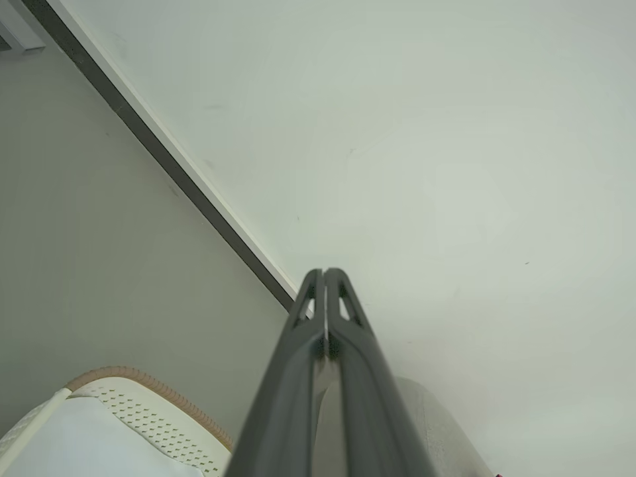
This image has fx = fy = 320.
further back: the basket near column 151, row 423 or pixel column 562, row 269	pixel column 562, row 269
pixel column 473, row 220 depth from viewpoint	0.682 m
sensor-to-pixel column 551, row 230 distance	0.667 m
greater camera distance (pixel column 63, row 428, pixel column 115, row 348)	pixel column 115, row 348
